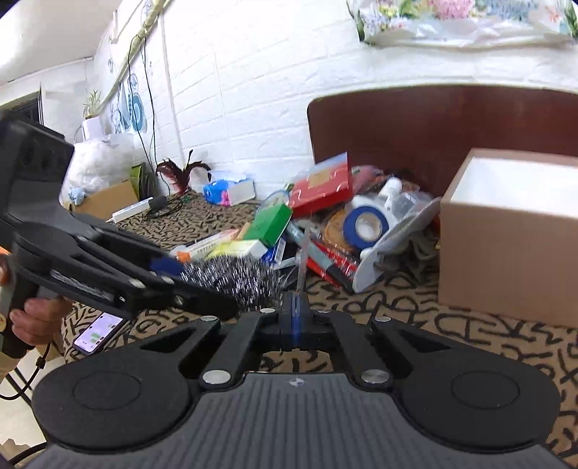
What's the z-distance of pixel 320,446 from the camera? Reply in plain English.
The camera is separated from pixel 320,446 by 0.035 meters.
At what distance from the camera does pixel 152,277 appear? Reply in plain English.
The estimated depth of pixel 152,277 from the camera is 0.130 meters.
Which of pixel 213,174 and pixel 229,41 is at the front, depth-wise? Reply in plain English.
Checking pixel 213,174 against pixel 229,41, the one with less depth is pixel 229,41.
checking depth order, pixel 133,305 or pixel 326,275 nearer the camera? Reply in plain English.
Out of pixel 133,305 and pixel 326,275, closest to the camera is pixel 133,305.
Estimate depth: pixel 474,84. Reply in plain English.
The scene depth at pixel 474,84 is 0.333 meters.
